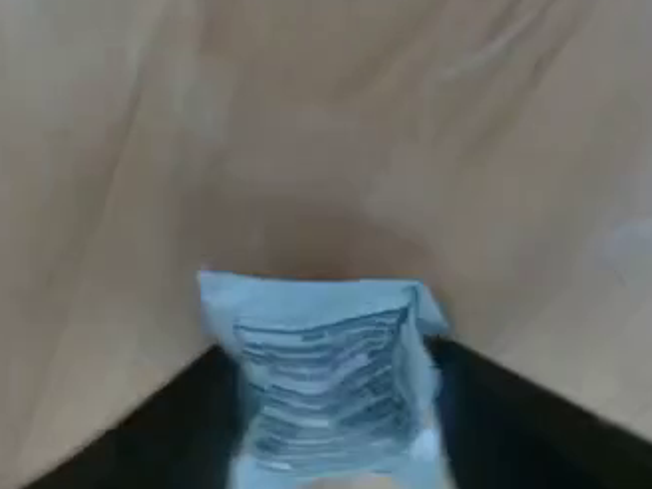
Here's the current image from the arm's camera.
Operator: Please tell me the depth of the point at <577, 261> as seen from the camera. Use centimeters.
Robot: 9.9
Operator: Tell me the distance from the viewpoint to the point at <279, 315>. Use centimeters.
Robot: 9.8
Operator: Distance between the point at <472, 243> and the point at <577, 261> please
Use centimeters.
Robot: 1.6
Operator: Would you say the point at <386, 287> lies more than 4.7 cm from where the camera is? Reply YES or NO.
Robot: YES.
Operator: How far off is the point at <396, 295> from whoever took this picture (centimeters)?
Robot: 10.0
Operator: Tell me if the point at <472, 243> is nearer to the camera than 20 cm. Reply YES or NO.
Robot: YES.
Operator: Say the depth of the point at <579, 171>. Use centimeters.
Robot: 9.1
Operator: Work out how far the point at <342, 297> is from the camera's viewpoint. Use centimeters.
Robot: 9.8
